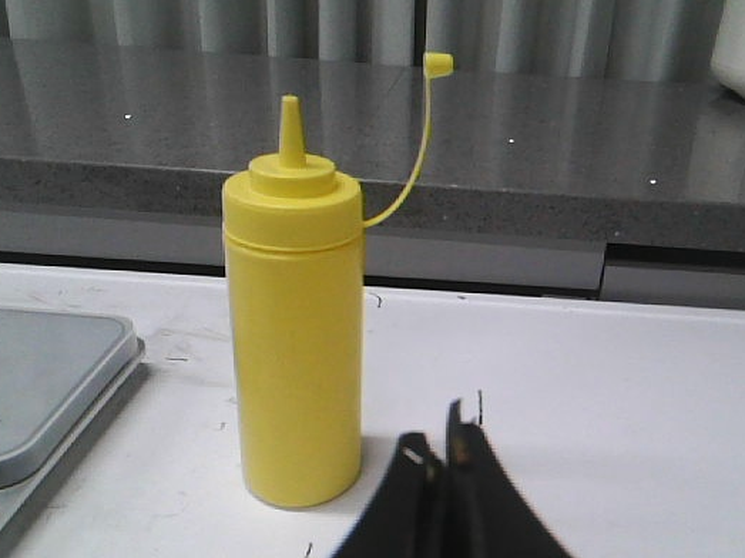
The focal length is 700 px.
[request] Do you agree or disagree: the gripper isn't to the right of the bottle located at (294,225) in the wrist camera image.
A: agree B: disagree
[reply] B
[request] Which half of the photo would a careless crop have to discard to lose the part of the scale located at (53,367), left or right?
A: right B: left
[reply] B
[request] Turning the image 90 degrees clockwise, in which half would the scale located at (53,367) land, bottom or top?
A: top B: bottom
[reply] A
